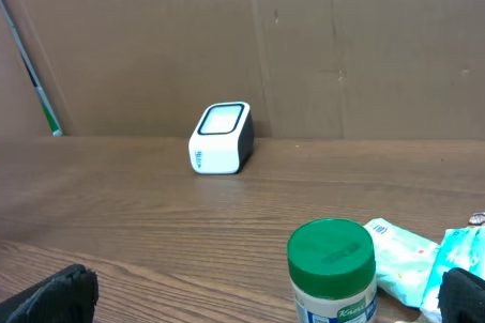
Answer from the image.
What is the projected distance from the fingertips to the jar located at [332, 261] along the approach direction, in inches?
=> Something like 4.8 inches.
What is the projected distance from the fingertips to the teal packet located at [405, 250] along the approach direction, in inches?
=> Something like 7.4 inches.
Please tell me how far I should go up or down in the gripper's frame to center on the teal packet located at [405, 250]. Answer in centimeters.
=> You'd move 14.4 centimeters down.
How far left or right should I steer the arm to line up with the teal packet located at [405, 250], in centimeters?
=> About 12.1 centimeters to the right, I think.
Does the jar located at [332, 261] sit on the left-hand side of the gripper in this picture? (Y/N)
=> N
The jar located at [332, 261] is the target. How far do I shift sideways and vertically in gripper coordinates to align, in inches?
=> Shift 1.6 inches to the right and 3.9 inches down.
